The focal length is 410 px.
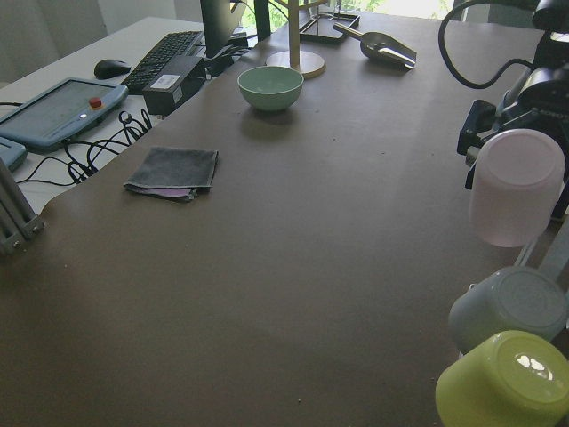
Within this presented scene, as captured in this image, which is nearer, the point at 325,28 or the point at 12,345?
the point at 12,345

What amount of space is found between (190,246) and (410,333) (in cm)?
30.2

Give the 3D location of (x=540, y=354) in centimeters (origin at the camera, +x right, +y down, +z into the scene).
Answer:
(16.5, 9.0, 26.7)

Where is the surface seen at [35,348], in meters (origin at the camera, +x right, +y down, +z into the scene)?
(-0.277, 0.147, 0.457)

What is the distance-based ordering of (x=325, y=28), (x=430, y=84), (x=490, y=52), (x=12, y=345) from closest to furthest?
(x=12, y=345) < (x=430, y=84) < (x=490, y=52) < (x=325, y=28)

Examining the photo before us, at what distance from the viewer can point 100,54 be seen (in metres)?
1.384

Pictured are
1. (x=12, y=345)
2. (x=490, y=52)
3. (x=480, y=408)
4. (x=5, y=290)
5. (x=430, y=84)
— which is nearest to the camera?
(x=480, y=408)

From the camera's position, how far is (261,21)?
1.186m

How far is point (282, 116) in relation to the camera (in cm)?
83.2

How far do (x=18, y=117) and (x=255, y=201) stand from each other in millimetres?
741

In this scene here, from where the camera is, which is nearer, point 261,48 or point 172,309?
point 172,309

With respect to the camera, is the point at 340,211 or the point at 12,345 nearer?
the point at 12,345

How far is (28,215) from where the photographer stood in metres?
0.570

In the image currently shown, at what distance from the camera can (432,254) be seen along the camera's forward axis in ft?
1.793

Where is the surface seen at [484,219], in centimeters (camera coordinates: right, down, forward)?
(16.0, 0.3, 33.2)

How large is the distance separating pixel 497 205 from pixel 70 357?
0.447 metres

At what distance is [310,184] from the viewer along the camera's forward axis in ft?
2.178

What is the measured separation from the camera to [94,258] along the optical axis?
1.821ft

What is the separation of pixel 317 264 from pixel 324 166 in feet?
0.720

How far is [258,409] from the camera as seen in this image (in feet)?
1.324

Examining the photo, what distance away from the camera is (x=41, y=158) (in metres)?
0.908

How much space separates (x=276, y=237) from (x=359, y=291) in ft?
0.456

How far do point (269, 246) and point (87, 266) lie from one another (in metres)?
0.241
